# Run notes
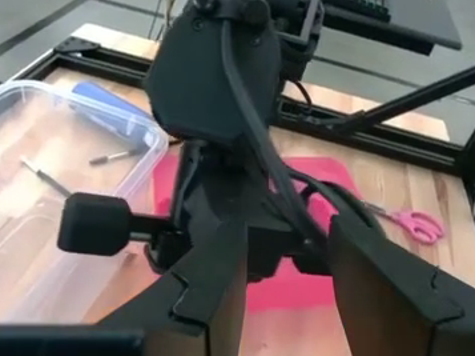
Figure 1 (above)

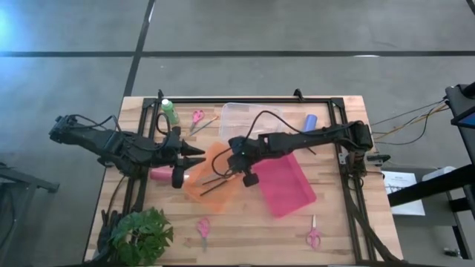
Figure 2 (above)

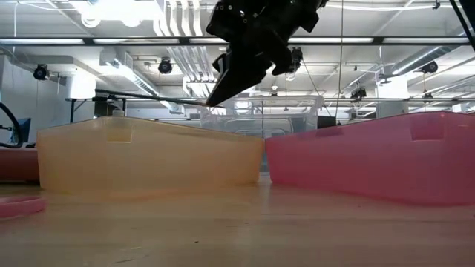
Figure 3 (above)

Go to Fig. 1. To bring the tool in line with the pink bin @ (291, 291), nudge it right.
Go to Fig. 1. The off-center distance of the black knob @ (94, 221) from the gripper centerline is 0.10m left.
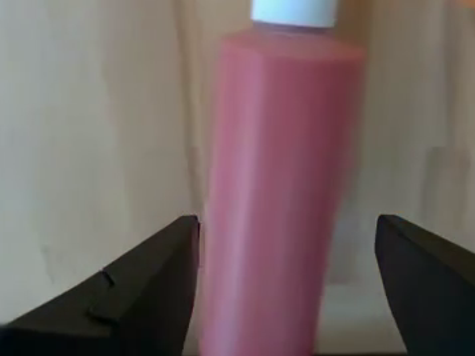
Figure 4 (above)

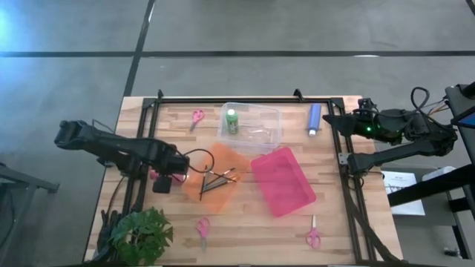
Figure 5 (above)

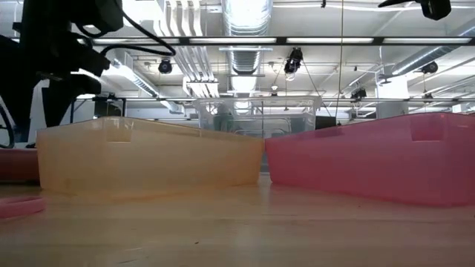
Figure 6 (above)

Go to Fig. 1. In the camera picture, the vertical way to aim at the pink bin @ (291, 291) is down.
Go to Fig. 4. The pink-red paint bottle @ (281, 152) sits 0.03m from the gripper's fingertips.
